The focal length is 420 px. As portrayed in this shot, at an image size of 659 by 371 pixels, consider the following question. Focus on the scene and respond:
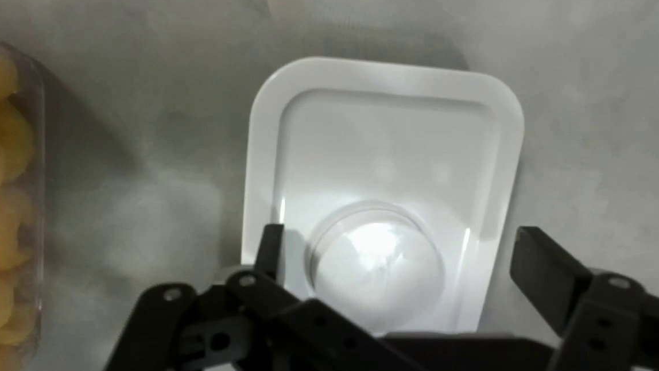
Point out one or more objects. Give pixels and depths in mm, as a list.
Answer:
- raised round button [378, 277]: 161 mm
- white lid [380, 139]: 155 mm

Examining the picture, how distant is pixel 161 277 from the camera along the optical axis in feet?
0.64

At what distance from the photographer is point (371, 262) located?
0.16 m

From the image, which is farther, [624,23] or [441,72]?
[624,23]

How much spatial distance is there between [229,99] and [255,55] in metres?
0.02

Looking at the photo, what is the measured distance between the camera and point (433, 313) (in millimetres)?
179

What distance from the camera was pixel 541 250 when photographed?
0.457 ft

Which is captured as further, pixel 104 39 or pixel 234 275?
pixel 104 39

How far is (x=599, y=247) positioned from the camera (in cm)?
22.2

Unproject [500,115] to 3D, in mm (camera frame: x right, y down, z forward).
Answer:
(63, -26, 157)

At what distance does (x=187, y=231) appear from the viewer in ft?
0.62

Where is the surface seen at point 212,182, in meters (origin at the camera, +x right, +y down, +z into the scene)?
(-0.051, -0.001, 0.183)

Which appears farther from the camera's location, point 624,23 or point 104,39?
point 624,23

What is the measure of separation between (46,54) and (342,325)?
0.500ft

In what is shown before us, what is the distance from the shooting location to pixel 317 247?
0.529 ft

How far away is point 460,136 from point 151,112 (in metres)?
0.12

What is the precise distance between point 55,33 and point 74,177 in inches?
2.22

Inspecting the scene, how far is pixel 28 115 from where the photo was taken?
0.16m
